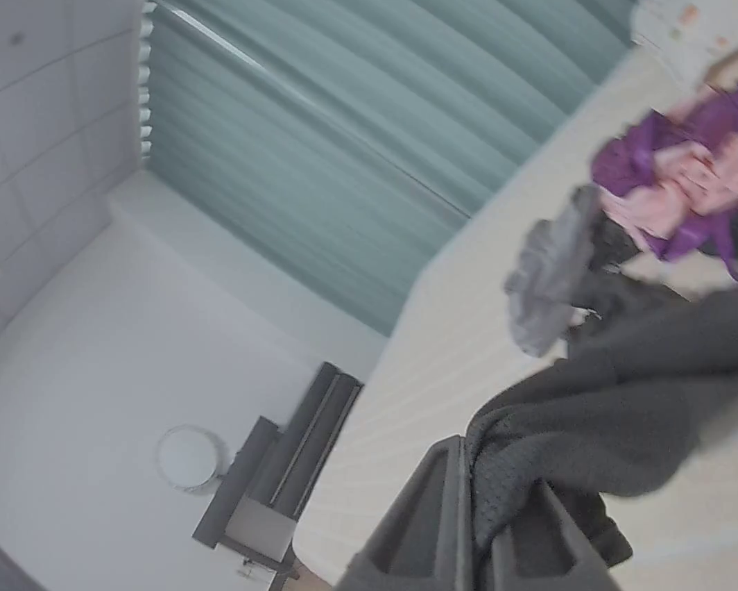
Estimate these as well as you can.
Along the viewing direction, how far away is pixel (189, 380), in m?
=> 2.87 metres
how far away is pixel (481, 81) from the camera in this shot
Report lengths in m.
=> 1.37 metres
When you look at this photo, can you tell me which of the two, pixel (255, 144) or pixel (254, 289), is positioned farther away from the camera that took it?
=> pixel (254, 289)
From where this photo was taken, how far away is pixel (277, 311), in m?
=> 3.09 metres
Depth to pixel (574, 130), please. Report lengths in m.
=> 0.93 metres
